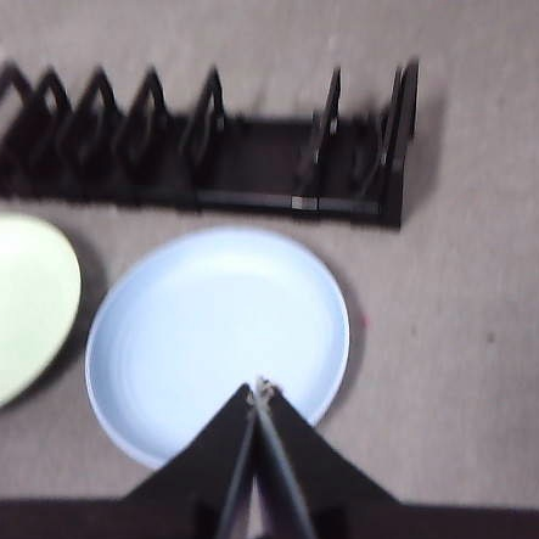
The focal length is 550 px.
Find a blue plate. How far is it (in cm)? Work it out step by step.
Location: (226, 307)
Edge pixels: (87, 374), (345, 303)
Apparent span = sqrt((345 - 87)^2 + (374 - 303)^2) = 268 px
True span: about 20.2 cm
Distance = focal length * true span / apparent span = 550 * 20.2 / 268 = 41.5 cm
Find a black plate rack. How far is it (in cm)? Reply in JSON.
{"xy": [327, 164], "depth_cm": 48.7}
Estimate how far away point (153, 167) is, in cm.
52.4
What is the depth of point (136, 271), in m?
0.458
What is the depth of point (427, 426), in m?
0.369
